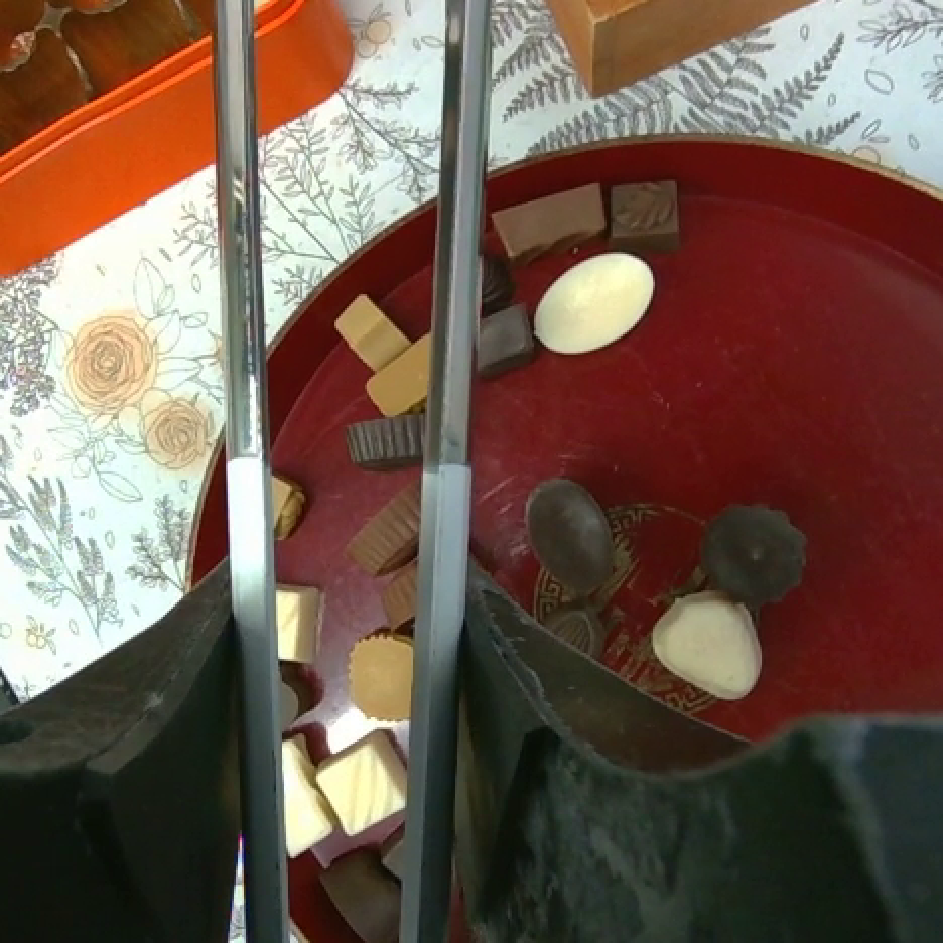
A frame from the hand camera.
<question>With col = int(2 * x / width), which index would the orange box seen at (123, 146) get, column 1 or column 0?</question>
<answer>Column 0</answer>
<question>Pulling the orange tray seen at (53, 182) toward the side edge of the photo it's closest to: right or left?</question>
<answer>Left</answer>
